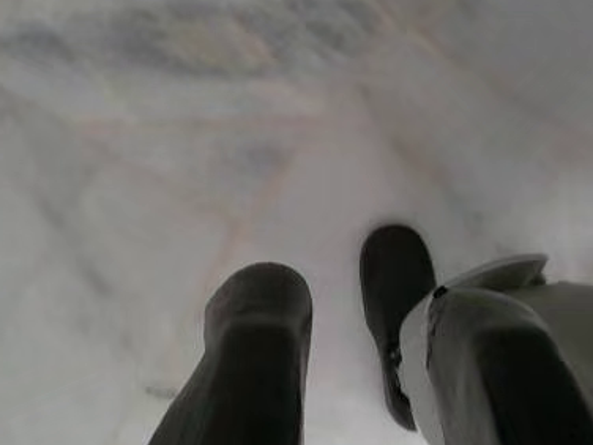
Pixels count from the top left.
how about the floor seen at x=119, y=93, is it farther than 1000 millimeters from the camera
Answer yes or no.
no

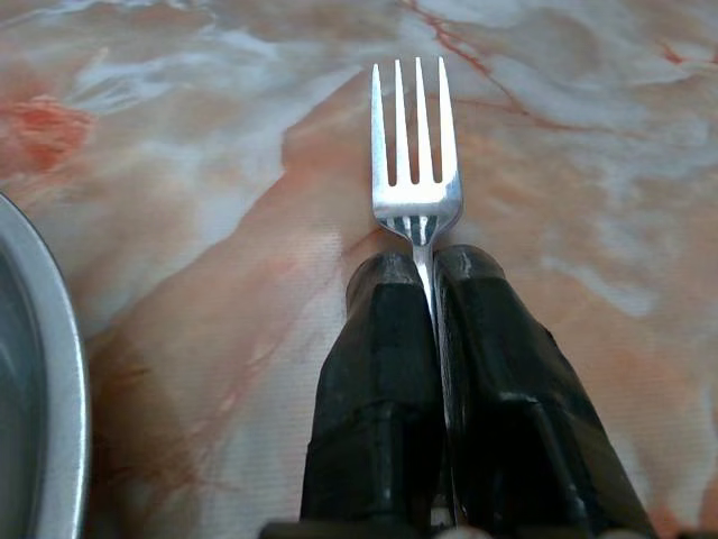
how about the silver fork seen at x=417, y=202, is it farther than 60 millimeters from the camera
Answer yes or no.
yes

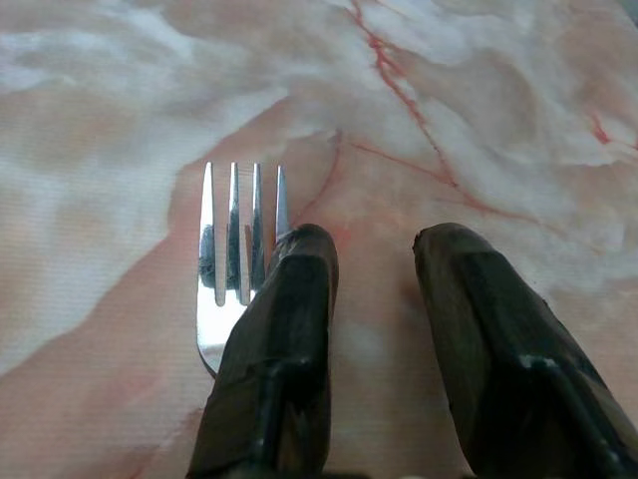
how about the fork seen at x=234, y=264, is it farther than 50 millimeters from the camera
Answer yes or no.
yes

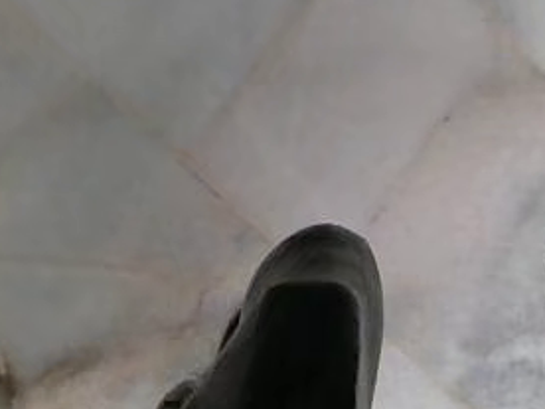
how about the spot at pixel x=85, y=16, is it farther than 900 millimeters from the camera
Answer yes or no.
no

